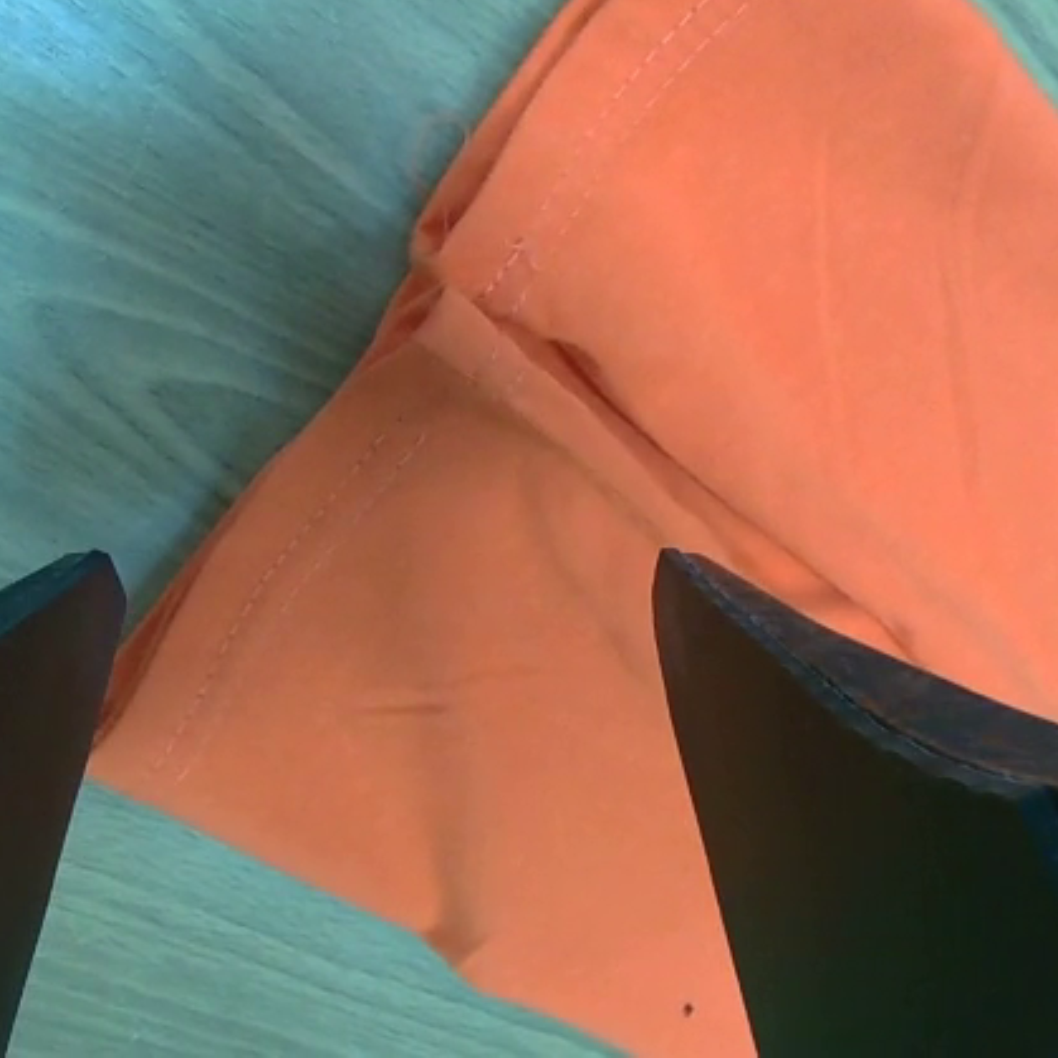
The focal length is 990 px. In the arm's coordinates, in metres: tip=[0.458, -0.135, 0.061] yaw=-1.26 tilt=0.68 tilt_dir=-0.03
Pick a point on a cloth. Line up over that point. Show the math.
Cloth: at (778, 294)
Spot straight below the gripper: (343, 509)
Error right in the image ≈ 0.089 m
Error up in the image ≈ 0.036 m
Image right, in the arm's axes = (cos(yaw), sin(yaw)) = (cos(-1.26), sin(-1.26)) = (0.306, -0.952)
Image up, in the arm's axes = (-sin(yaw), cos(yaw)) = (0.952, 0.306)
Move = error right × image right + error up × image up = 0.089 × (0.306, -0.952) + 0.036 × (0.952, 0.306) = (0.062, -0.074) m
New position = tip + move = (0.458, -0.135) + (0.062, -0.074) = (0.520, -0.209) m
Length of the move = √(0.062² + (-0.074)²) = 0.097 m
Already lined up (within 0.02 m)? 0.097 ≥ 0.02, so no
